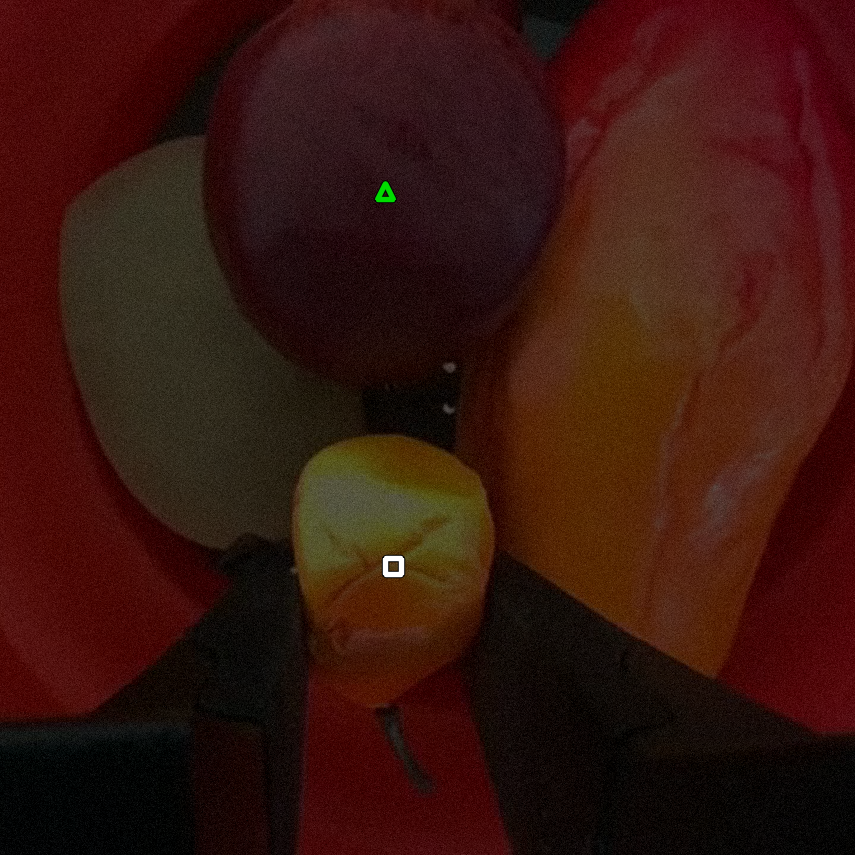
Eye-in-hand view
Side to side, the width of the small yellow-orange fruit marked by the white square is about 0.9 inches.
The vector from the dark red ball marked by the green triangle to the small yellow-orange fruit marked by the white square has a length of 1.7 inches.
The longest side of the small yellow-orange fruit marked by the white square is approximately 1.3 inches.
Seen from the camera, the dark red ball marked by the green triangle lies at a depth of 3.3 inches.
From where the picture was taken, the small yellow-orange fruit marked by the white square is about 3.5 inches away.
